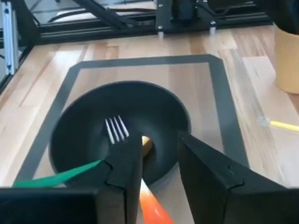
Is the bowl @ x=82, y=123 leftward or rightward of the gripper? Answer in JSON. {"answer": "left"}
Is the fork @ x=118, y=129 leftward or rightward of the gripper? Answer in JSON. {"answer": "left"}
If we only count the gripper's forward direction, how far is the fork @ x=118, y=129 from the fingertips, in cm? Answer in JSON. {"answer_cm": 17.5}
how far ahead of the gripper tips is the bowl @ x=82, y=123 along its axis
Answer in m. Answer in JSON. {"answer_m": 0.166}
